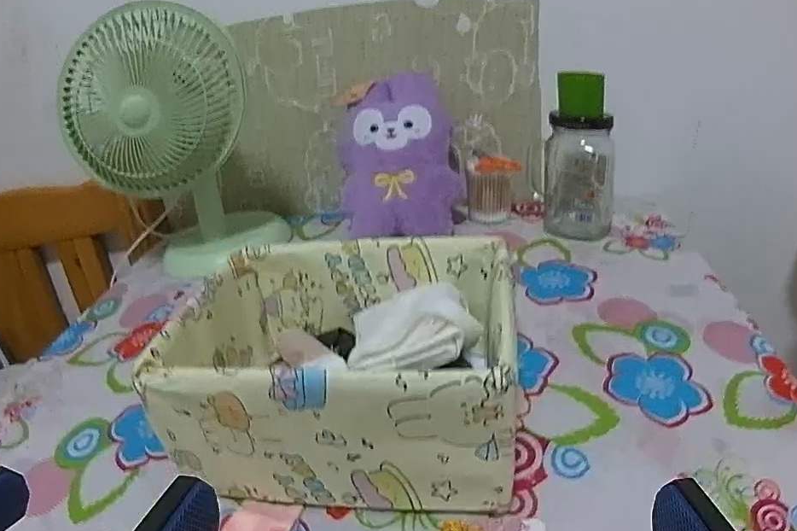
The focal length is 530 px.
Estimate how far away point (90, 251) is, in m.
0.73
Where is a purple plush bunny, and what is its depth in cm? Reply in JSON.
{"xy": [403, 188], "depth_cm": 56.9}
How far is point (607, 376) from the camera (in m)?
0.37
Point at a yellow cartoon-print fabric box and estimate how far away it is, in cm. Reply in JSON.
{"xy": [260, 427], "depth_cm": 24.8}
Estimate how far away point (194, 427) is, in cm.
25.4
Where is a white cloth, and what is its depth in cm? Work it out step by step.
Pixel: (421, 327)
Edge pixels: (350, 352), (468, 313)
Span in pixels = √((468 - 350)² + (352 - 313)²) = 124 px
Actual span ≈ 7.0 cm
Distance from the camera = focal length × actual span / span in pixels = 530 × 7.0 / 124 = 29.9 cm
